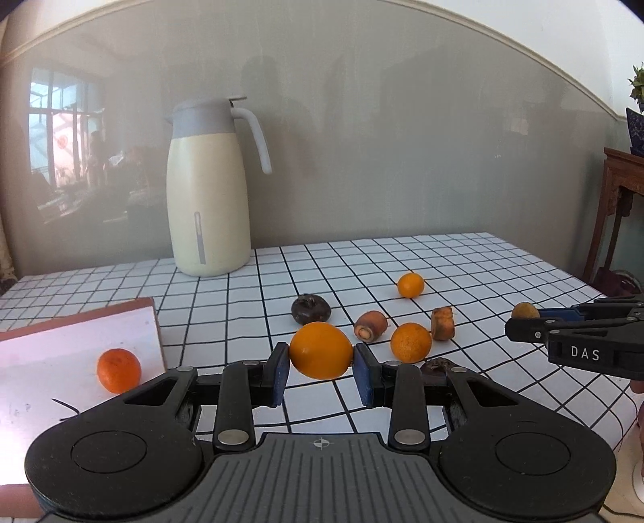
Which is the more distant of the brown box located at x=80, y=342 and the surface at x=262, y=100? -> the surface at x=262, y=100
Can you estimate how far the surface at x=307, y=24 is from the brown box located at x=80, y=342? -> 632 millimeters
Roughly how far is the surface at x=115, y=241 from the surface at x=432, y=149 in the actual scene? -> 695 millimeters
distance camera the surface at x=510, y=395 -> 72 millimeters
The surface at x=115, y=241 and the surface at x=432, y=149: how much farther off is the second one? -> 87 millimeters
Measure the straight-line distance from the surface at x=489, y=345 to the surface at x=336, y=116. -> 473 millimeters
